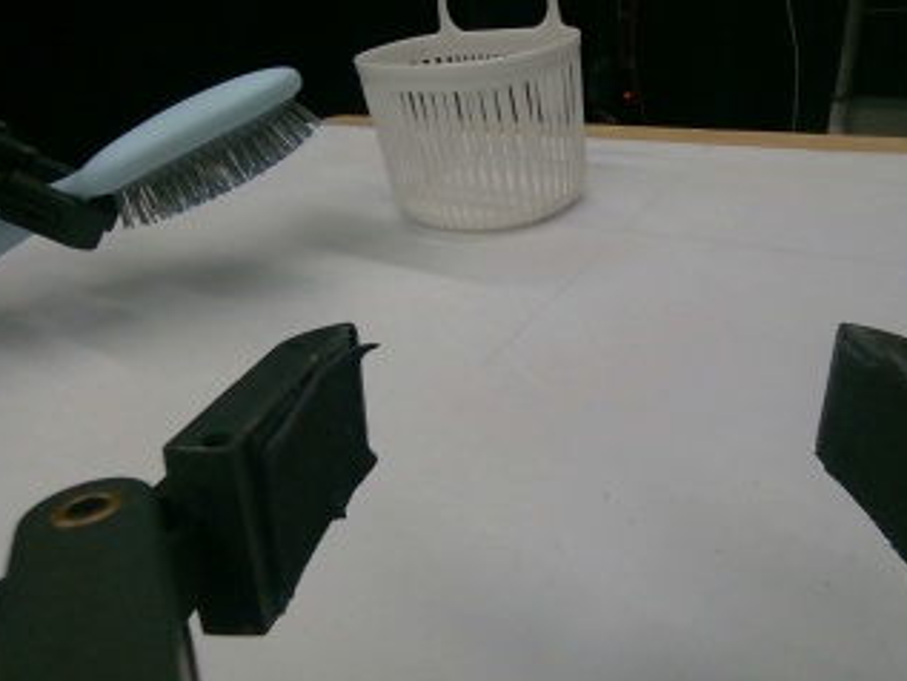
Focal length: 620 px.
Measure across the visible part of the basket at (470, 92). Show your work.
Actual span ≈ 11.9 cm
Opposite edges: (373, 120), (581, 109)
Span in the image = √((581 − 373)² + (120 − 109)²) = 208 px
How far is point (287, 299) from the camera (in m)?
0.327
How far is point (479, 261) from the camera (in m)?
0.335
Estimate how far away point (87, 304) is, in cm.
34.9
